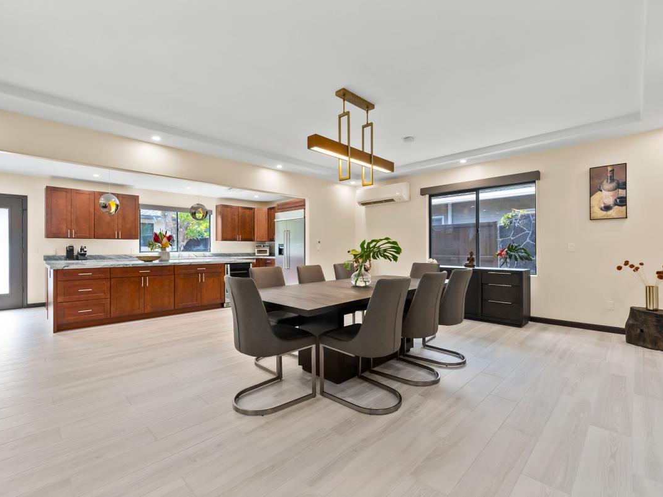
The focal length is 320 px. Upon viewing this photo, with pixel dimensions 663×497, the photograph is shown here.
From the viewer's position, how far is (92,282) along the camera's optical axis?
4.35 m

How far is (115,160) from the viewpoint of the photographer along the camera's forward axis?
12.4 ft

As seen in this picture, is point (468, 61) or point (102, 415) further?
point (468, 61)

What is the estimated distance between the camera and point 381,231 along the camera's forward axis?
6655 millimetres

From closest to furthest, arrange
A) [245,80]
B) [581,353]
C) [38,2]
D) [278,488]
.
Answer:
[278,488] < [38,2] < [245,80] < [581,353]

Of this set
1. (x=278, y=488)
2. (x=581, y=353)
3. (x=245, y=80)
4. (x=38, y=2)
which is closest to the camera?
(x=278, y=488)

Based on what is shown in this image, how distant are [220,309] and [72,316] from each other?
210 cm

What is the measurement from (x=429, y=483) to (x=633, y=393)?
2.02 metres

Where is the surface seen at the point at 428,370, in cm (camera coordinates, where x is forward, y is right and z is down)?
(284, 86, 108)

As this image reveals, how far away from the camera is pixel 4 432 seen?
1.88 meters

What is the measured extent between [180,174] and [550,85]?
437 centimetres

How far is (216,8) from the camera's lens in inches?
77.8

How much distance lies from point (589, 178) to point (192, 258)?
7538 mm

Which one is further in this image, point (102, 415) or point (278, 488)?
point (102, 415)

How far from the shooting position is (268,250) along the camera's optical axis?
848 centimetres

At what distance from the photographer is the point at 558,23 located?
2131 mm

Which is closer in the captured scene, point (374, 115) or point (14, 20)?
point (14, 20)

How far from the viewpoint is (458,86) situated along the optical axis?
295 cm

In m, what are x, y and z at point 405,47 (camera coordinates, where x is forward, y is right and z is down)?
(2.37, 0.54, -1.49)

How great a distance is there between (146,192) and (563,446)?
7673 mm

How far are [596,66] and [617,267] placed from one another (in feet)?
8.10

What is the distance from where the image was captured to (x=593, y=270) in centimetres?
430

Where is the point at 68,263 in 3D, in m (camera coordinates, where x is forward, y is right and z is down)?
(4.37, -3.66, 0.21)
